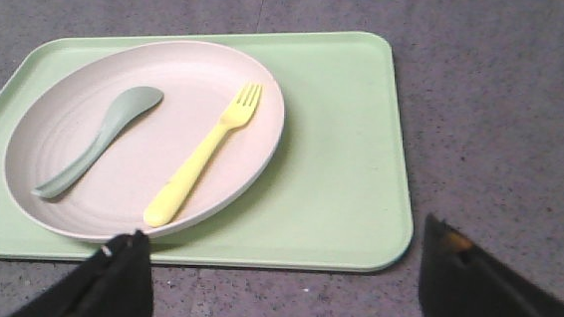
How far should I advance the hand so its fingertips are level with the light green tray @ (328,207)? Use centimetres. 21.6 cm
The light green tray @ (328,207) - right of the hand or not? Yes
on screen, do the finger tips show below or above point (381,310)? Above
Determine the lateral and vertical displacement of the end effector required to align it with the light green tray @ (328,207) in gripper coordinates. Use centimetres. Right: 3.6 cm, down: 10.6 cm
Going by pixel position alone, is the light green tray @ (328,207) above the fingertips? Yes
